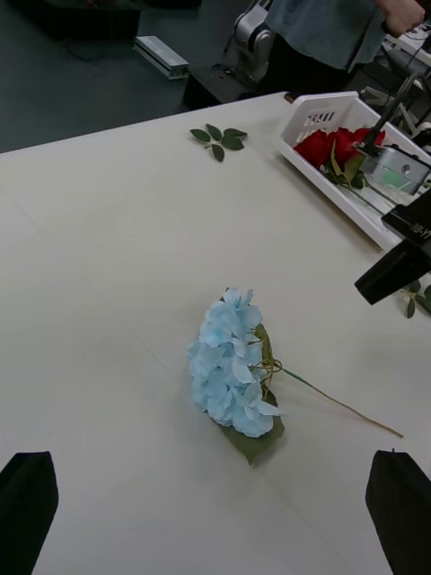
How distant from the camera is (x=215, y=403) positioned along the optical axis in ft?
1.18

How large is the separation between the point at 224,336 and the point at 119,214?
10.26 inches

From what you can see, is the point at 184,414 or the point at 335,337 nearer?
the point at 184,414

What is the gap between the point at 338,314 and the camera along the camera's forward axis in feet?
1.81

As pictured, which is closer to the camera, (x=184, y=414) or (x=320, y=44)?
(x=184, y=414)

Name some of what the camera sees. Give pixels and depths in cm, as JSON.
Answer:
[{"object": "white slotted box", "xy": [329, 120], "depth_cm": 82.4}]

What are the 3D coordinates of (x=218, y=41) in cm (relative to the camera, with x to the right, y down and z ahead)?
(4.4, -219.1, 310.1)

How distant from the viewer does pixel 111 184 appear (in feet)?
1.79

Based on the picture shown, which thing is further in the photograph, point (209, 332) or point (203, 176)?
point (203, 176)

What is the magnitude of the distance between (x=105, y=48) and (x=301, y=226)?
2.42 metres

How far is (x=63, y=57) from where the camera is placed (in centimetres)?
209.8

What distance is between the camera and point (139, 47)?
2.43 meters

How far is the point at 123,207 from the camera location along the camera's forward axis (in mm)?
527

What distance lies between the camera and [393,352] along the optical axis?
0.55 metres

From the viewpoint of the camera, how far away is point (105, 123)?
6.182 feet

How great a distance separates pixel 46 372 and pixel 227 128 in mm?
636

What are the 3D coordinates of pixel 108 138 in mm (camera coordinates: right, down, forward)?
(-183, -259, 609)

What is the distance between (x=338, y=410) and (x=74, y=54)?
2.57m
